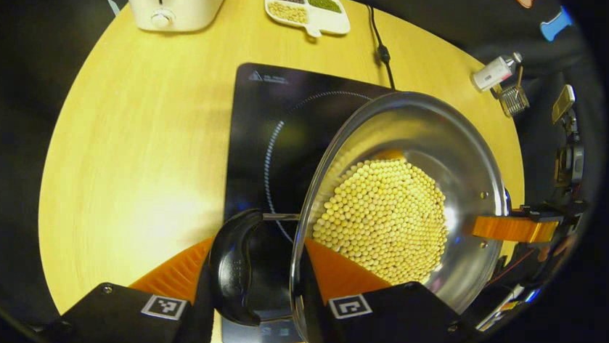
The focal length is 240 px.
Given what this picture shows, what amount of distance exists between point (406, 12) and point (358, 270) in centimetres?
56.9

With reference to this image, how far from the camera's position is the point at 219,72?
0.229m

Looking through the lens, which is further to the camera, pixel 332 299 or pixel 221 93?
pixel 221 93

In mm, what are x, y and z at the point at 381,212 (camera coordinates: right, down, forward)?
(65, 40, 187)

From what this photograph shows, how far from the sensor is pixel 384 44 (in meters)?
0.348

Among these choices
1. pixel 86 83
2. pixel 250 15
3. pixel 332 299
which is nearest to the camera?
pixel 332 299

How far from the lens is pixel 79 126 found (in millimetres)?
160

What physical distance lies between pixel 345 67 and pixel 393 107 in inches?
7.20

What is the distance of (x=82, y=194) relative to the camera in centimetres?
15.4

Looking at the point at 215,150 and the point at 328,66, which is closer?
the point at 215,150

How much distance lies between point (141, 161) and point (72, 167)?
8.8 centimetres

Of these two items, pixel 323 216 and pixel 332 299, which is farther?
pixel 323 216

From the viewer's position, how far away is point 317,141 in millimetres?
221

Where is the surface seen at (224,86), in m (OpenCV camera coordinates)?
(-0.086, -0.105, 0.227)

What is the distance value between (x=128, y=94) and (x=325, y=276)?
10.54 inches

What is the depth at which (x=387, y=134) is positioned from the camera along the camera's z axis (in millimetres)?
185

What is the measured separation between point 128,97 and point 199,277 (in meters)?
0.231

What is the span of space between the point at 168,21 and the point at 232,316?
322 mm

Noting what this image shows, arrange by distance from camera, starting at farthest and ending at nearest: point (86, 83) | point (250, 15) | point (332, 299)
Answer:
point (250, 15)
point (86, 83)
point (332, 299)

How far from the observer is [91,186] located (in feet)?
0.522

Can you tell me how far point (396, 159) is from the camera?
0.209 meters

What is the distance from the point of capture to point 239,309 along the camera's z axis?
3.61 inches

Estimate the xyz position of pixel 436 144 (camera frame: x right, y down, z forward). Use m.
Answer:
(0.129, -0.024, 0.197)
